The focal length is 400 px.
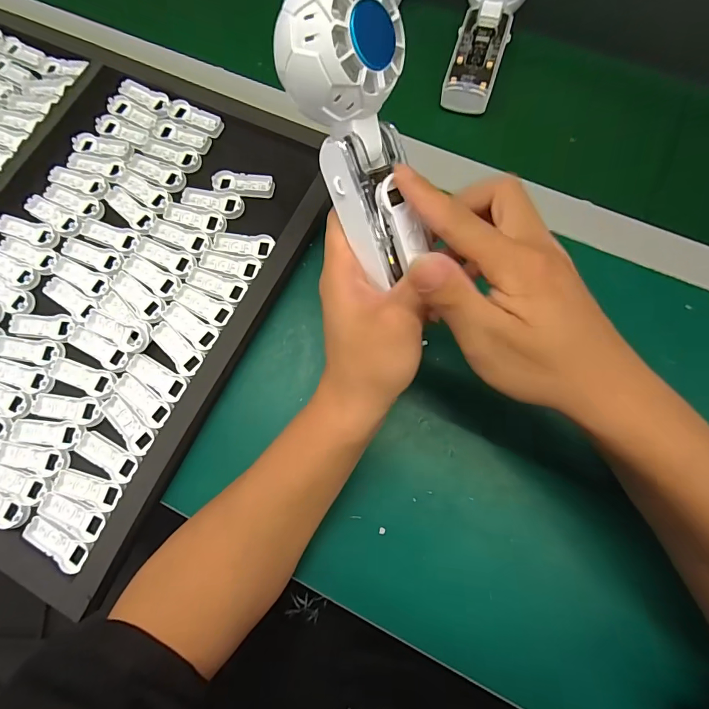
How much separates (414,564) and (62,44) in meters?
0.586

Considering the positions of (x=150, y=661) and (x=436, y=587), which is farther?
(x=436, y=587)

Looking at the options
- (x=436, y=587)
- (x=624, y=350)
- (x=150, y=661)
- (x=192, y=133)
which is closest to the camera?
(x=624, y=350)

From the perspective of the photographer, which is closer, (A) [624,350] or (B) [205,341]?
(A) [624,350]

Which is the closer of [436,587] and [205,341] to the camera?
[436,587]

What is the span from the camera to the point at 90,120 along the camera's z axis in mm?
375

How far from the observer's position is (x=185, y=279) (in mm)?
341

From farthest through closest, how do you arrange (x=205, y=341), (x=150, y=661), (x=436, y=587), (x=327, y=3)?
(x=205, y=341), (x=436, y=587), (x=150, y=661), (x=327, y=3)

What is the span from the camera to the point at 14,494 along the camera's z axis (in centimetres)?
29.9

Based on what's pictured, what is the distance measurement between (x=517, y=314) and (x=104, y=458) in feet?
1.019

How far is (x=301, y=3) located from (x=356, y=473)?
0.289 m

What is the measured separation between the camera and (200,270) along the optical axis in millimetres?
344

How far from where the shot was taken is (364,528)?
1.007 feet

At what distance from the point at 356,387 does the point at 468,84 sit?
32.7 cm

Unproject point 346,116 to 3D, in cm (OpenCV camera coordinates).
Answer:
(-0.4, -12.3, 20.6)

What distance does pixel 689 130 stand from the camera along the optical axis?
0.550 m

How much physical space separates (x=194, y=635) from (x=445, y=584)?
17.3cm

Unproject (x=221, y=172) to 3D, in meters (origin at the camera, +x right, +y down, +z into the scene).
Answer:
(-0.122, -0.168, 0.363)

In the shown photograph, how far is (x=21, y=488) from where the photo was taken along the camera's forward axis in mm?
302

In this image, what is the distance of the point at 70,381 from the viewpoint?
1.054 ft

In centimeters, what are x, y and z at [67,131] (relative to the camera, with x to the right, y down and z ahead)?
(-27.4, -21.3, 37.1)

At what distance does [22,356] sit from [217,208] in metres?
0.206

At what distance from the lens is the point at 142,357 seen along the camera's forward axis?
324 millimetres
